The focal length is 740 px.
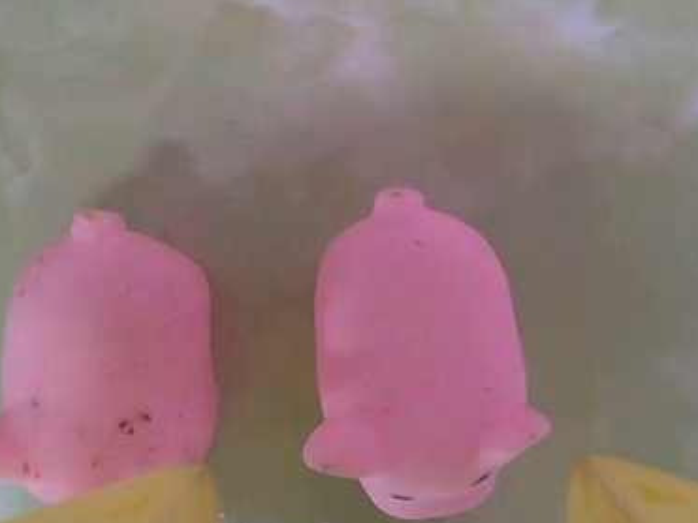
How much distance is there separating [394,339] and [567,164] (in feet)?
0.148

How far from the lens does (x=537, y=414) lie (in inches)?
3.98

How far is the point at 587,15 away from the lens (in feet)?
0.389

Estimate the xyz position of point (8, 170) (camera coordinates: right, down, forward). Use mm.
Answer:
(-59, -16, 129)

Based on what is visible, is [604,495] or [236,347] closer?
[604,495]

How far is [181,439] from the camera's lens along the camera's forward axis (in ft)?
0.358

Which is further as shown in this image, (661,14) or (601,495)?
(661,14)

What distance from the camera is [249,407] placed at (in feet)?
0.422

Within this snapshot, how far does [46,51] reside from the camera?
0.127 meters

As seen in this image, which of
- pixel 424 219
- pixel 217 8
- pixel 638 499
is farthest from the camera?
pixel 217 8

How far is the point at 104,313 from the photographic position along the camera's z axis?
0.105 metres

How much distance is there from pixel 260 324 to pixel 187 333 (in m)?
0.019

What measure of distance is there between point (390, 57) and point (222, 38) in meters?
0.029

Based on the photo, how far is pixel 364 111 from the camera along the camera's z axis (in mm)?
123

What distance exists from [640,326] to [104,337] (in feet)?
0.278

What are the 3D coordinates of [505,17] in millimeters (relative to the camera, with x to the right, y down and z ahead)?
(26, -41, 120)

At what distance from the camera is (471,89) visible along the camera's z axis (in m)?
0.121

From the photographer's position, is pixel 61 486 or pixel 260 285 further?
pixel 260 285

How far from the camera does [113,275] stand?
0.347 ft

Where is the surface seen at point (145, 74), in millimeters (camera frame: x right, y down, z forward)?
(-35, -32, 126)

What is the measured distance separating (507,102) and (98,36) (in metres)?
0.071

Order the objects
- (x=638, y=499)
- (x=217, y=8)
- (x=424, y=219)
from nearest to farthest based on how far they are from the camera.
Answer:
(x=638, y=499)
(x=424, y=219)
(x=217, y=8)
